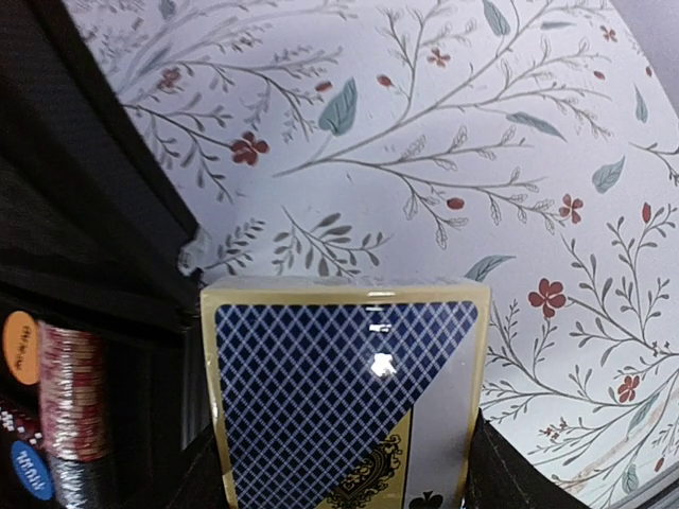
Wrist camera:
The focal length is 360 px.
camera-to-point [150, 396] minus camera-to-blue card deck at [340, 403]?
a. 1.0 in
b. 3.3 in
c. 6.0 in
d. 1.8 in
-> b. 3.3 in
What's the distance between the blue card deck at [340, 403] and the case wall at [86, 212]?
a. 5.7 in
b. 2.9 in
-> b. 2.9 in
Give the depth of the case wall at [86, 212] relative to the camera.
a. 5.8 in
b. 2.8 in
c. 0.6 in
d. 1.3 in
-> b. 2.8 in
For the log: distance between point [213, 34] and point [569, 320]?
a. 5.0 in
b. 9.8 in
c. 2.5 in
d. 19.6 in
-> b. 9.8 in
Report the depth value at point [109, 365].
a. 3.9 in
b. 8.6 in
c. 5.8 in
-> c. 5.8 in
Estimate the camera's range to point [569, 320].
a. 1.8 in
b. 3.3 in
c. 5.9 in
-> c. 5.9 in
